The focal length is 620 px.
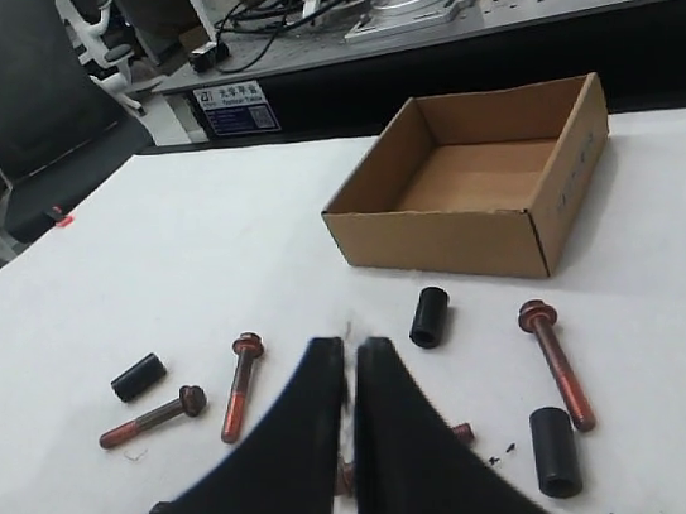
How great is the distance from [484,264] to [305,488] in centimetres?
31.9

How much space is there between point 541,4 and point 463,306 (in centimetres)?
30.7

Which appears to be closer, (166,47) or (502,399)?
(502,399)

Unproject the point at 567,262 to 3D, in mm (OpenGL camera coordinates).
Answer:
(133, -3, -367)

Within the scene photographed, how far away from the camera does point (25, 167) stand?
1.84 m

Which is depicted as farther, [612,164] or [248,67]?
[248,67]

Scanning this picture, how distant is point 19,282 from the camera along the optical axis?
25.94 inches

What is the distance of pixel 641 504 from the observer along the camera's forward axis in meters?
0.25

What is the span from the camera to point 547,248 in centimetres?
35.4

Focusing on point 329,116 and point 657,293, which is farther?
point 329,116

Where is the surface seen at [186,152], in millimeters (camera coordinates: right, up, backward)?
(-198, 133, -775)

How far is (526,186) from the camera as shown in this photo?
0.43 meters

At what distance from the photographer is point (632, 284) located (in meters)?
0.34

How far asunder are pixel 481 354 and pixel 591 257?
0.09m

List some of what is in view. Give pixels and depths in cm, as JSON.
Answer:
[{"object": "grey office chair", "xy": [25, 71], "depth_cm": 183.7}, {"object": "bolt", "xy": [555, 364], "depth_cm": 30.5}, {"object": "sleeve", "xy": [428, 318], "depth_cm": 35.6}, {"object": "box", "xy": [441, 243], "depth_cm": 38.2}]

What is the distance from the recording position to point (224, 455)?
35.8cm

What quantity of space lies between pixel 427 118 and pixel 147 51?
11.642ft

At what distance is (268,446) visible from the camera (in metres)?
0.08
